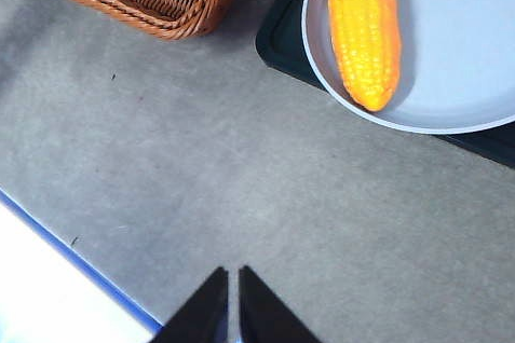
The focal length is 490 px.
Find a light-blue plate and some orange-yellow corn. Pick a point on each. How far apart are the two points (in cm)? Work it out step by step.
Light-blue plate: at (482, 24), depth ≈ 33.6 cm
Orange-yellow corn: at (363, 13), depth ≈ 32.8 cm
Gap in the image plane ≈ 8.3 cm
Depth gap = 33.6 - 32.8 = 0.8 cm
Total distance = sqrt(gap in the image plane^2 + depth gap^2) = sqrt(8.3^2 + 0.8^2) = 8.3 cm
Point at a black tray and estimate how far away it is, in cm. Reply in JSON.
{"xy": [293, 52], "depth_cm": 39.1}
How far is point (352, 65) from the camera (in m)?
0.33
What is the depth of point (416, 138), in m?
0.34
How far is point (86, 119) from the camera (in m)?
0.46
